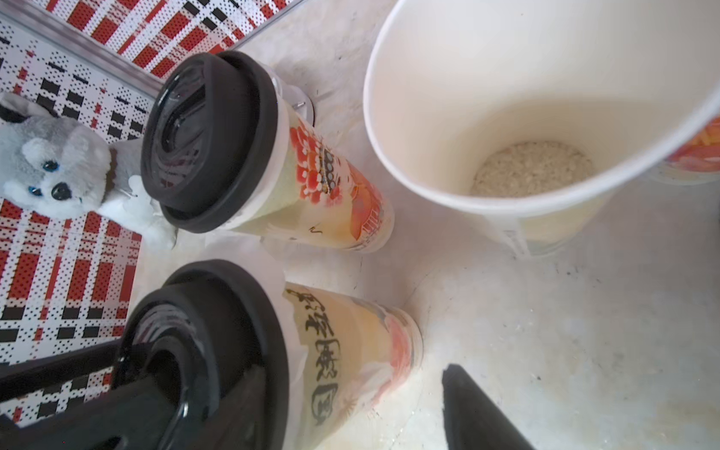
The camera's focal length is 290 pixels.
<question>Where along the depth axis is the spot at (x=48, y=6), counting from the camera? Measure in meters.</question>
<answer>0.481m.</answer>
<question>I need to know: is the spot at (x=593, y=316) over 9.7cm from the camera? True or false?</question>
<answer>True.</answer>
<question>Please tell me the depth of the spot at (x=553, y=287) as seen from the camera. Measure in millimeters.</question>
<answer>194mm.</answer>
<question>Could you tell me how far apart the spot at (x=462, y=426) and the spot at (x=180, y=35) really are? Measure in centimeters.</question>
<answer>72.1cm.</answer>
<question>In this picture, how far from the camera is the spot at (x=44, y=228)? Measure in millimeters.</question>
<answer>469mm.</answer>
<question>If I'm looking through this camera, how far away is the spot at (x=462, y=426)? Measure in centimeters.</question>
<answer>8.1cm.</answer>
